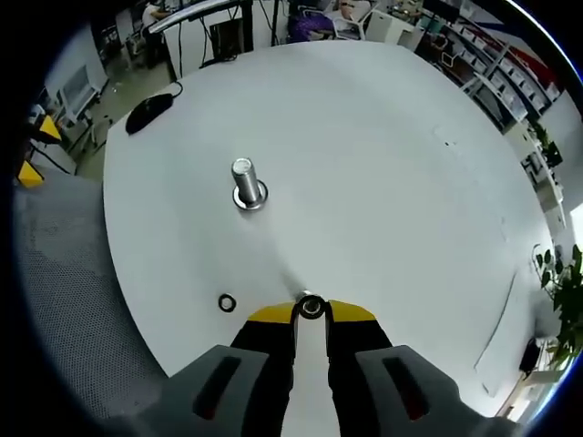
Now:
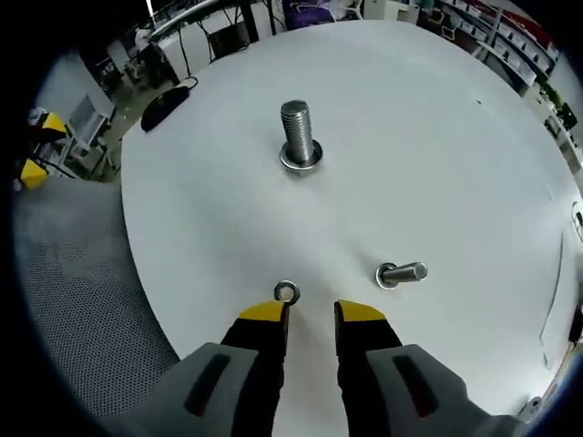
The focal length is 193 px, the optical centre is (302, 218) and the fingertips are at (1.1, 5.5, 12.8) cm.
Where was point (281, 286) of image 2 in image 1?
[222, 298]
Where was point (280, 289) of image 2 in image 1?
[221, 300]
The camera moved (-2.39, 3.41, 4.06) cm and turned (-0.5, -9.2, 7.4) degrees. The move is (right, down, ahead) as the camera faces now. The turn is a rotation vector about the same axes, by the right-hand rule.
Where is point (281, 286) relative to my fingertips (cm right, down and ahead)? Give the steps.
Same point in image 1: (222, 298)
Lens distortion: too large to triangulate
Depth: about 14.0 cm
Right of the camera: about -1.6 cm
Down from the camera: about 5.2 cm
Offset = (right, down, depth) - fingertips = (-1.6, 5.2, 14.0) - (1.1, 5.5, 12.8) = (-2.7, -0.3, 1.2) cm
If I closed now, would that point be between the fingertips? maybe
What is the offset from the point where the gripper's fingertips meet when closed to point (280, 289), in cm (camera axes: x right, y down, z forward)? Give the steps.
Same point in image 1: (221, 300)
Lens distortion: too large to triangulate
Depth: about 13.9 cm
Right of the camera: about -1.7 cm
Down from the camera: about 5.4 cm
Offset = (right, down, depth) - fingertips = (-1.7, 5.4, 13.9) - (1.1, 5.5, 12.8) = (-2.8, -0.1, 1.1) cm
If I closed now, would that point be between the fingertips? maybe
